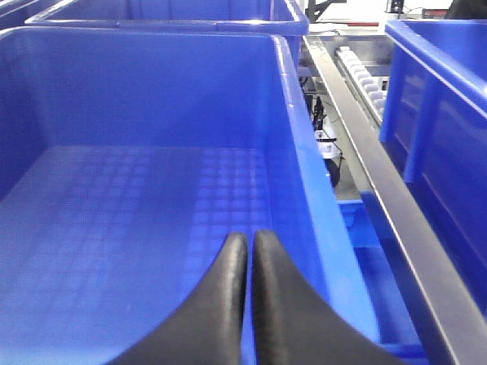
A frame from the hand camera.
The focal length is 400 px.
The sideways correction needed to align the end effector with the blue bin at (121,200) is 143 millimeters to the left.
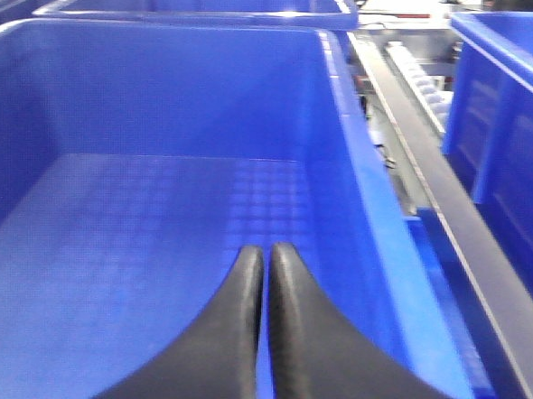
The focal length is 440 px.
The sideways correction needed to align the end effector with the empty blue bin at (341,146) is 50 millimeters to the right.
